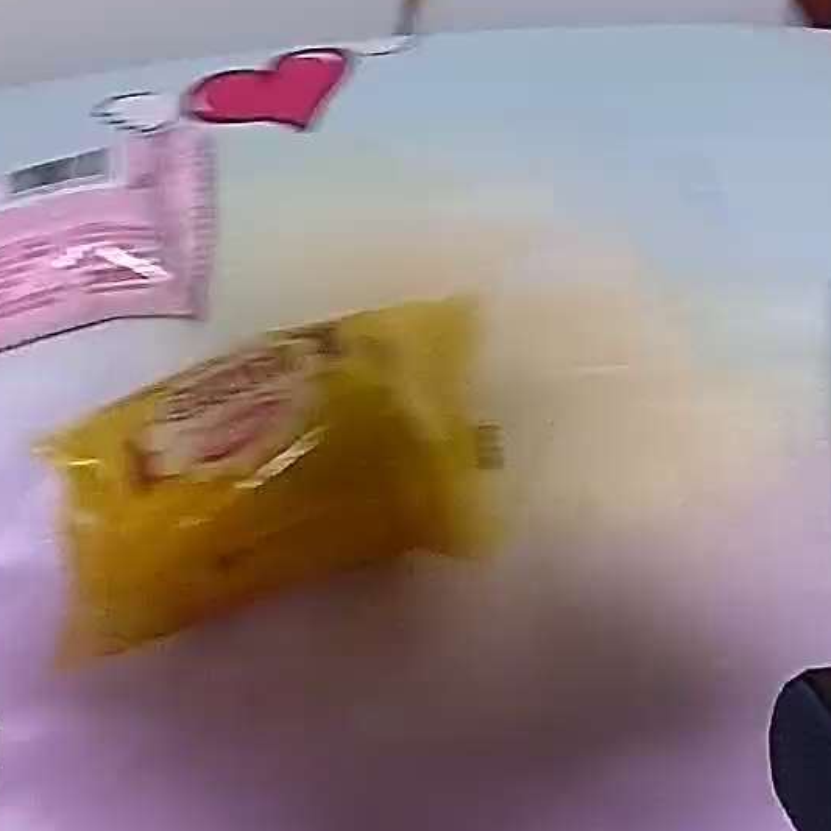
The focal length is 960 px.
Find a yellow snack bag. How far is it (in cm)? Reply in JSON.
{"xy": [314, 449], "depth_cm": 18.8}
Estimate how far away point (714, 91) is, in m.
0.296
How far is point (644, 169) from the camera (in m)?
0.279
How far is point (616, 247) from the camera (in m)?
0.263
